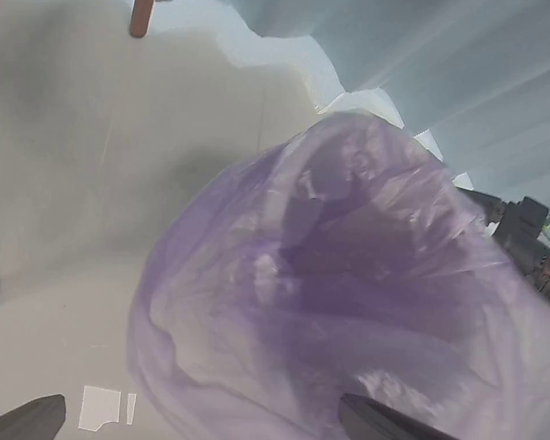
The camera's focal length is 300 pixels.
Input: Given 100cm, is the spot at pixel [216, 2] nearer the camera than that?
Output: Yep
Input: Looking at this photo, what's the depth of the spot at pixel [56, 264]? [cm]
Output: 25.7cm
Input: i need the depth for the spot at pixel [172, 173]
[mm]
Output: 368mm
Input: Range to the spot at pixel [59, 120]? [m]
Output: 0.298m
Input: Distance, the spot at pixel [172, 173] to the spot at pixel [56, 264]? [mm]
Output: 182mm
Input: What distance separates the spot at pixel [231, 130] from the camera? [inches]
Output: 17.4in
